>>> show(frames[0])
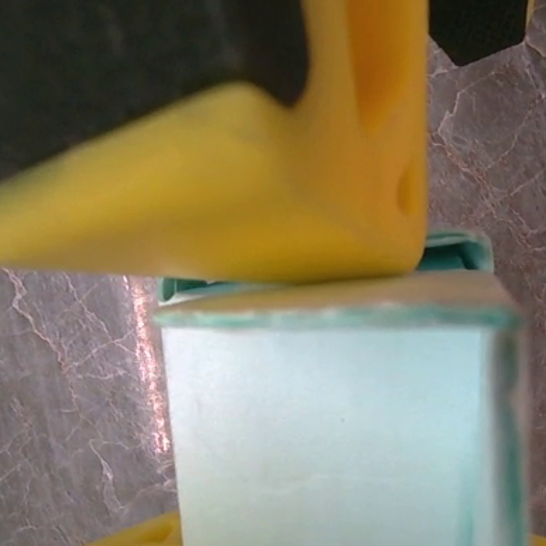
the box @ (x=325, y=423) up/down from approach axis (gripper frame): up 38 millimetres
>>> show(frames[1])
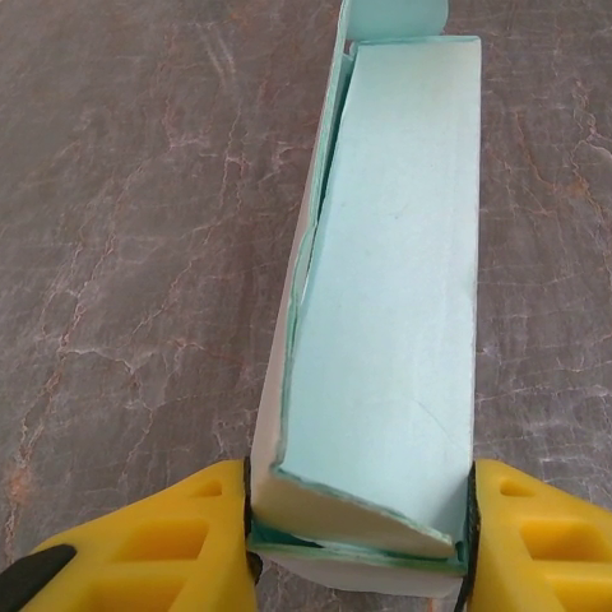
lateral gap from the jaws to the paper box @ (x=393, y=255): right 7 millimetres
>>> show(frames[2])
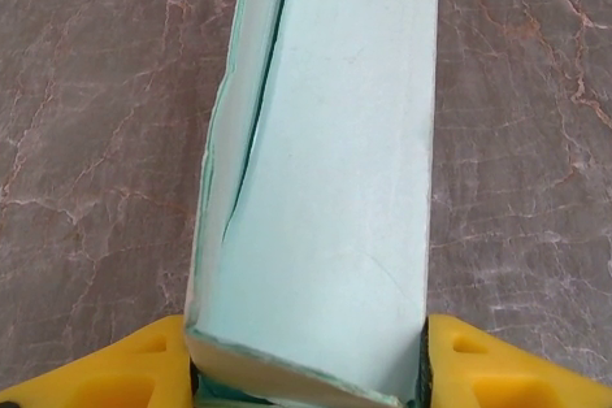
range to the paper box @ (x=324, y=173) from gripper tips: 33 millimetres
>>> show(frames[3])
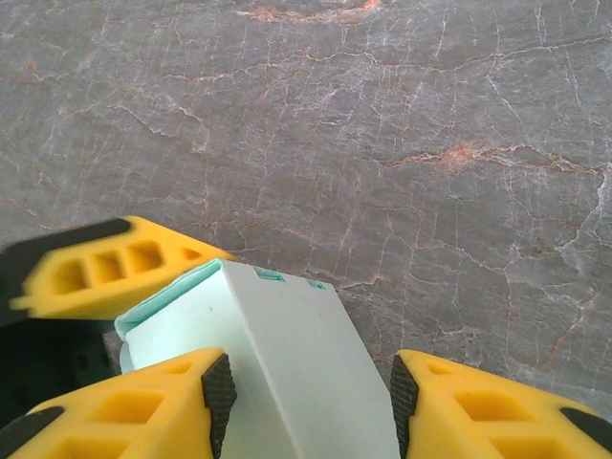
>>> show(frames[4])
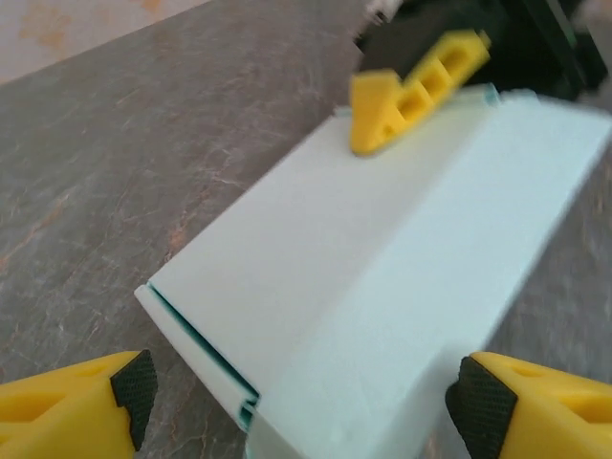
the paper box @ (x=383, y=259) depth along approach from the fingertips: 36 millimetres
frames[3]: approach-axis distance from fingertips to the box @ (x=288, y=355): 12 millimetres
